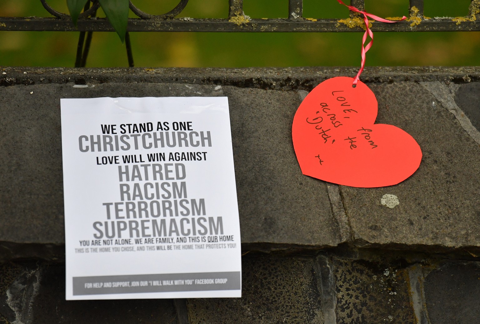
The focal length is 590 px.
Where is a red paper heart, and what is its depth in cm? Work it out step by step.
Pixel: (350, 138)
Opposite edges: (299, 106), (410, 175)
Apparent span = √((410 - 299)² + (175 - 106)²) = 131 px
Actual span ≈ 16.8 cm
Distance from the camera = focal length × actual span / apparent span = 590 × 16.8 / 131 = 75.7 cm
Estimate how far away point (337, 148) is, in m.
0.761
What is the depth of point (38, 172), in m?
0.714
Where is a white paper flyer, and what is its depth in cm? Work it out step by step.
Pixel: (150, 199)
Opposite edges: (134, 99), (164, 297)
Apparent span = √((164 - 134)² + (297 - 99)²) = 200 px
Actual span ≈ 24.0 cm
Distance from the camera = focal length × actual span / apparent span = 590 × 24.0 / 200 = 70.8 cm
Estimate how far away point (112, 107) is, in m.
0.748
